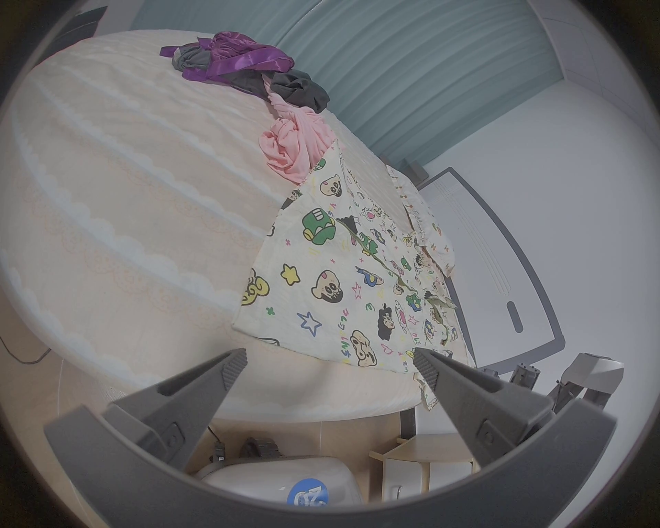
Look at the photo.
In this image, the depth of the surface at (x=429, y=250) is roughly 72.6 centimeters.
In this image, the depth of the surface at (x=422, y=166) is roughly 150.7 centimeters.
In this image, the depth of the surface at (x=279, y=285) is roughly 15.8 centimeters.
In this image, the depth of the surface at (x=424, y=133) is roughly 127.1 centimeters.
In this image, the depth of the surface at (x=262, y=336) is roughly 12.7 centimeters.
In this image, the depth of the surface at (x=327, y=252) is roughly 23.5 centimeters.
The surface at (x=225, y=285) appears at a camera distance of 12.5 centimeters.
